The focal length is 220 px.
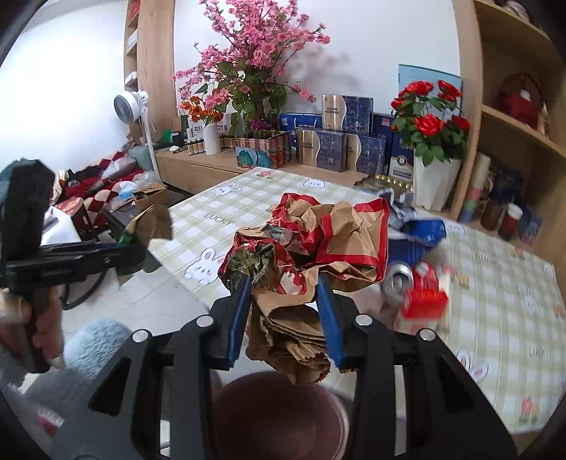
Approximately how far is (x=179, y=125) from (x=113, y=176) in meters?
0.74

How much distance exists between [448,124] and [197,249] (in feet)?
2.54

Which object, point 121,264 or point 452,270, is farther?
point 452,270

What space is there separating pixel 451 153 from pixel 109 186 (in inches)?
83.28

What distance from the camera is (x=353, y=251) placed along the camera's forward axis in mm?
143

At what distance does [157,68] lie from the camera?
4.355 ft

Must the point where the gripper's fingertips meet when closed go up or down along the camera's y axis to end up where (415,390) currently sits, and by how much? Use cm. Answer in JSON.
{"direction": "down", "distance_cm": 1.7}

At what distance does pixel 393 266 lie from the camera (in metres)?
0.26

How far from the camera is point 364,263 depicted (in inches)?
5.27

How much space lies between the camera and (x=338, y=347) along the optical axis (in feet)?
0.22

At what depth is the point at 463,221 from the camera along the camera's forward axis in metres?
0.53

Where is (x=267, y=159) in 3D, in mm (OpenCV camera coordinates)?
(-66, -282, 886)

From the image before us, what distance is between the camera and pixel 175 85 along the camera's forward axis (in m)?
1.53

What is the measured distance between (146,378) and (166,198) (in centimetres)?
119.6

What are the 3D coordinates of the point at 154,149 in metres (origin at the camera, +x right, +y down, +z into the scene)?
(-1.093, -0.649, 1.522)

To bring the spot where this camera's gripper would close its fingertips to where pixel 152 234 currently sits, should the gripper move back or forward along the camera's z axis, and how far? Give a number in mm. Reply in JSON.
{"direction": "forward", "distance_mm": 49}

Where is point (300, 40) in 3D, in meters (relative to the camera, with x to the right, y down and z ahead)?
(0.077, -0.864, 0.731)

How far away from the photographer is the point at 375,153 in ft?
2.62

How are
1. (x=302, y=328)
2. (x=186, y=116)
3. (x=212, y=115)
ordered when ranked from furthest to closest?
(x=186, y=116)
(x=212, y=115)
(x=302, y=328)

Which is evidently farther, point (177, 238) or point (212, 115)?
point (212, 115)

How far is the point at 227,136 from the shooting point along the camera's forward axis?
4.295 feet

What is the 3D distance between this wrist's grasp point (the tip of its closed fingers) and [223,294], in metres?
0.24

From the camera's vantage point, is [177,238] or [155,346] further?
[177,238]

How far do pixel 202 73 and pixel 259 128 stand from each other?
0.45 metres

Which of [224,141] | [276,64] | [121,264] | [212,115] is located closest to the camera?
[121,264]

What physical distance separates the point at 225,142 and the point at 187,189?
411 mm

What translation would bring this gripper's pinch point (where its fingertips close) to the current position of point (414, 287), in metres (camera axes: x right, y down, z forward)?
(0.159, 0.038, 0.095)
